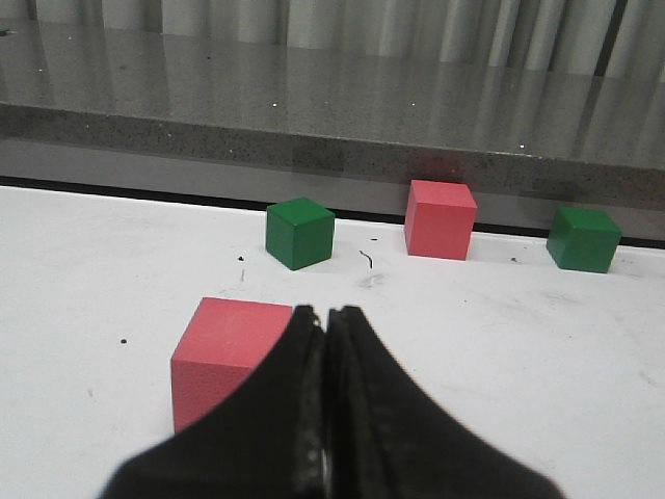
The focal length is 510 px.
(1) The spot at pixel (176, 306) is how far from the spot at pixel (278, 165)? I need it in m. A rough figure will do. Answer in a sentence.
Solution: A straight line from the spot at pixel (278, 165) to the spot at pixel (176, 306) would be 0.21 meters long.
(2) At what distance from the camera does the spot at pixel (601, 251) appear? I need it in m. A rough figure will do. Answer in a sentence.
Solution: The spot at pixel (601, 251) is at a depth of 0.51 meters.
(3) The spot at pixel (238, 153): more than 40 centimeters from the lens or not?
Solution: yes
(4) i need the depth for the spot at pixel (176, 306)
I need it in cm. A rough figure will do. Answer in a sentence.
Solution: The spot at pixel (176, 306) has a depth from the camera of 42 centimeters.
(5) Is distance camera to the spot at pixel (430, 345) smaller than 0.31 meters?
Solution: no
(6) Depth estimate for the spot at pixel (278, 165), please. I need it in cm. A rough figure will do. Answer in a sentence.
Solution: Seen from the camera, the spot at pixel (278, 165) lies at a depth of 57 centimeters.
